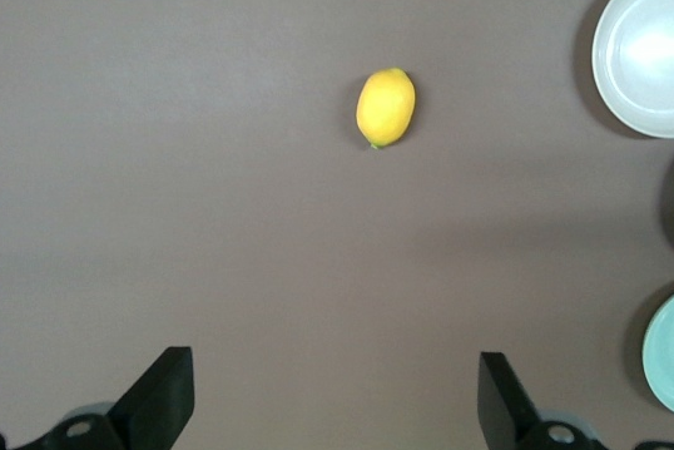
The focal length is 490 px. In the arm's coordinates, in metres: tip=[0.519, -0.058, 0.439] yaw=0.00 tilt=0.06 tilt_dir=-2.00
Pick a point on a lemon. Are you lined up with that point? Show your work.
Lemon: at (386, 102)
Spot straight below the gripper: (367, 192)
Gap right in the picture ≈ 0.024 m
Gap up in the picture ≈ 0.107 m
Picture right, in the arm's axes = (cos(yaw), sin(yaw)) = (cos(0.00), sin(0.00)) = (1.000, 0.000)
Picture up, in the arm's axes = (-sin(yaw), cos(yaw)) = (0.000, 1.000)
Move = gap right · picture right + gap up · picture up = 0.024 · (1.000, 0.000) + 0.107 · (0.000, 1.000) = (0.024, 0.107) m
Target = tip + move = (0.519, -0.058) + (0.024, 0.107) = (0.543, 0.049) m
Length of the move = √(0.024² + 0.107²) = 0.110 m
Lined up (within 0.02 m)? 0.110 ≥ 0.02, so no
